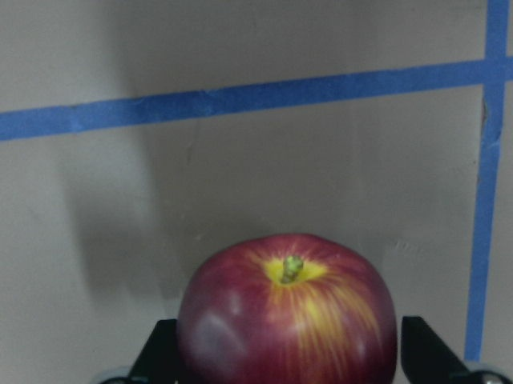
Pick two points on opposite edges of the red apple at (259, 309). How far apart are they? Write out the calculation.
Physical span ≈ 8.2 cm
Endpoints: (180, 309), (393, 309)
Span in pixels = 393 - 180 = 213 px
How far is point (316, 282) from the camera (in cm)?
13.5
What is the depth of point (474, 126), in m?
0.166
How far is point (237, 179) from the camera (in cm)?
15.4
